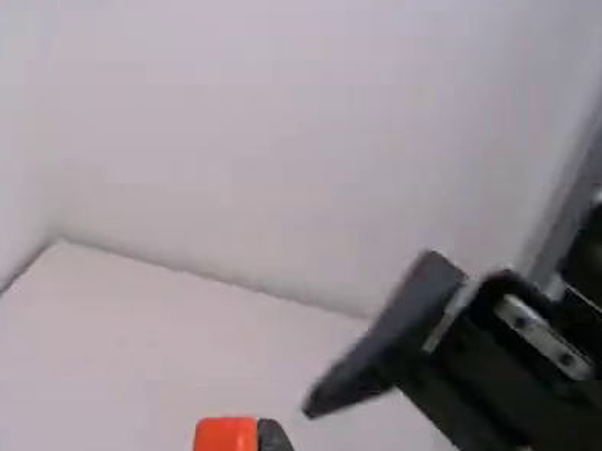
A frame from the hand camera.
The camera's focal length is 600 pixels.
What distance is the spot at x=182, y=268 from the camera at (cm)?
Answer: 104.7 centimetres
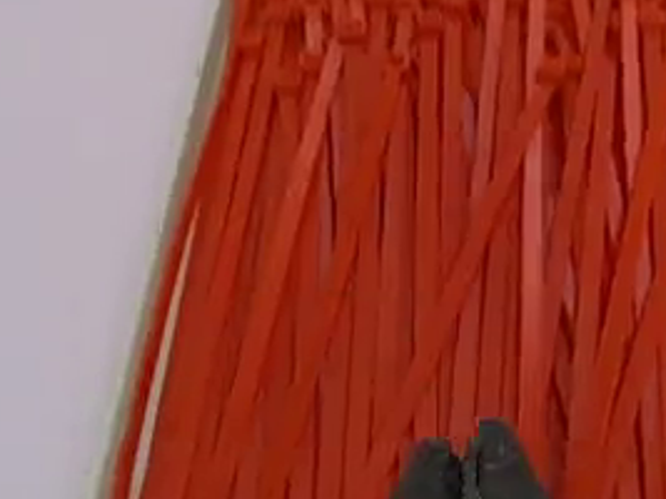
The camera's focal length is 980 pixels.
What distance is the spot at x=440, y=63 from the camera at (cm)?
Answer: 32.6 centimetres
